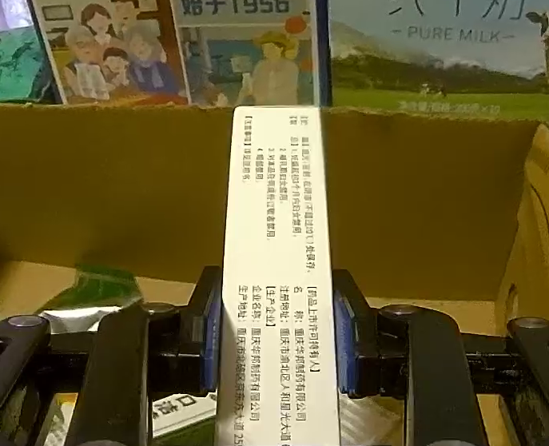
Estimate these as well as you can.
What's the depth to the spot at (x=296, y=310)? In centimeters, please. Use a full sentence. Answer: Seen from the camera, the spot at (x=296, y=310) lies at a depth of 12.4 centimetres.
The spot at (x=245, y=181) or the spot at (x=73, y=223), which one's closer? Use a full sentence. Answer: Looking at the spot at (x=73, y=223) and the spot at (x=245, y=181), what sits nearer the lens is the spot at (x=245, y=181).
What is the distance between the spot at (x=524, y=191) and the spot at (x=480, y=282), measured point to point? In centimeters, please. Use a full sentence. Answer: Taking depth into account, the spot at (x=524, y=191) and the spot at (x=480, y=282) are 8.3 centimetres apart.
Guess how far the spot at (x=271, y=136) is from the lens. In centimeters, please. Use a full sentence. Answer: The spot at (x=271, y=136) sits 15.6 centimetres from the camera.
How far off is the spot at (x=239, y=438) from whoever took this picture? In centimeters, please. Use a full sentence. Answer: The image puts the spot at (x=239, y=438) at a depth of 10.8 centimetres.
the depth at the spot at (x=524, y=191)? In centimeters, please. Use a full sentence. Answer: The spot at (x=524, y=191) is at a depth of 25.0 centimetres.
